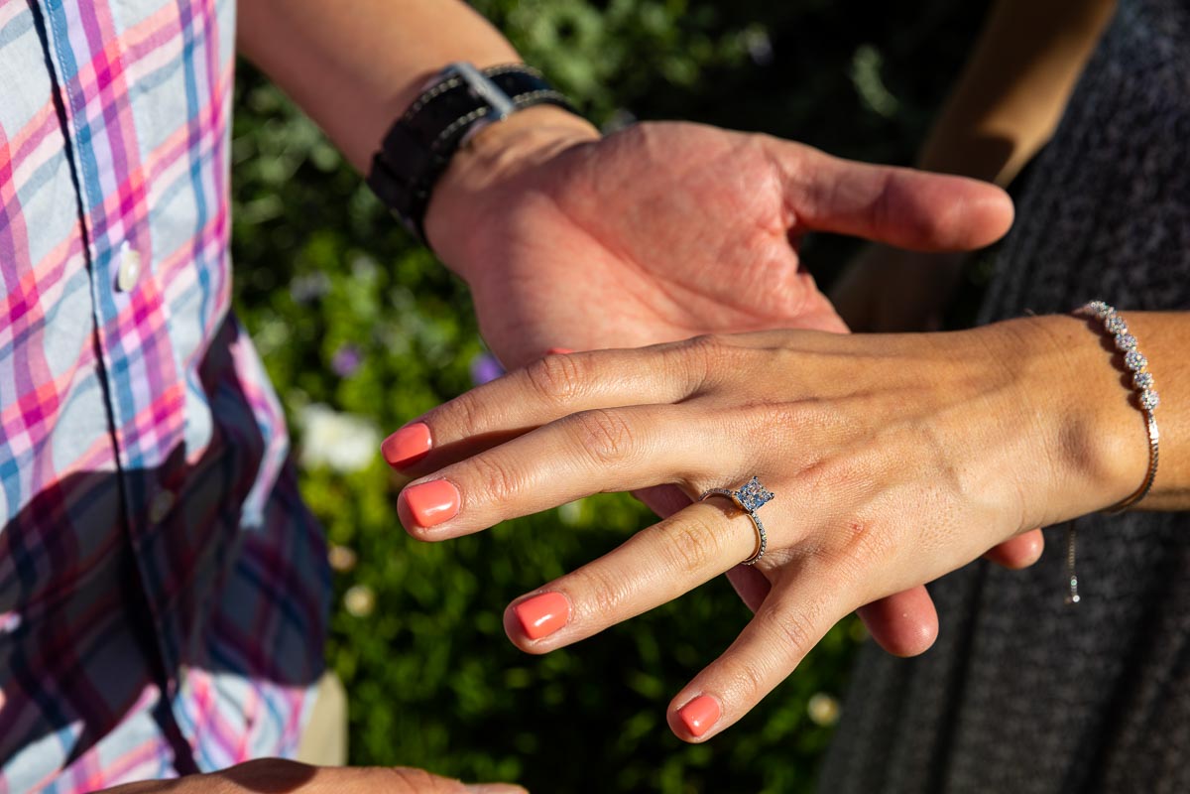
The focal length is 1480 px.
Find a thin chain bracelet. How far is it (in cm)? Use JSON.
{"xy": [1144, 407], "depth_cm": 34.6}
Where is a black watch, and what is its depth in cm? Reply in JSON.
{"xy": [448, 130], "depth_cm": 41.8}
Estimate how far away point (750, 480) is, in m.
0.33
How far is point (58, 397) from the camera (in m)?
0.33
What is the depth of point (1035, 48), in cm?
48.1
